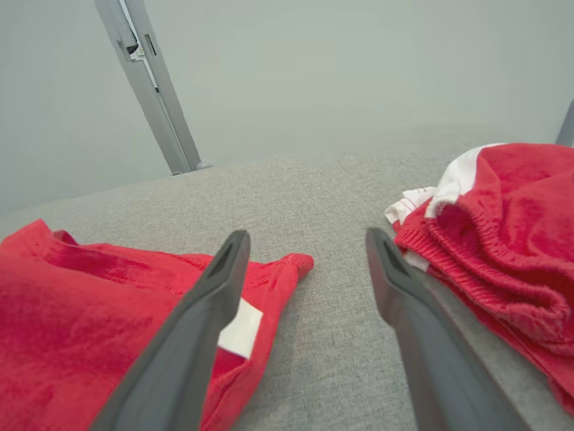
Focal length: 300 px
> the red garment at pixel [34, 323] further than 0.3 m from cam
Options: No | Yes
No
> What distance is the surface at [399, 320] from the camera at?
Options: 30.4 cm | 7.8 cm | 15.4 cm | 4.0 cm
7.8 cm
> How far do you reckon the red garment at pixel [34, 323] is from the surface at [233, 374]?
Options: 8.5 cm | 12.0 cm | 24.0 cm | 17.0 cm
8.5 cm
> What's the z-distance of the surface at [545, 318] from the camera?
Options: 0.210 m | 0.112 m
0.112 m
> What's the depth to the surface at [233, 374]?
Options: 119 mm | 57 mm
119 mm
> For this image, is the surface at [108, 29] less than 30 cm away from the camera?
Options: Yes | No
No
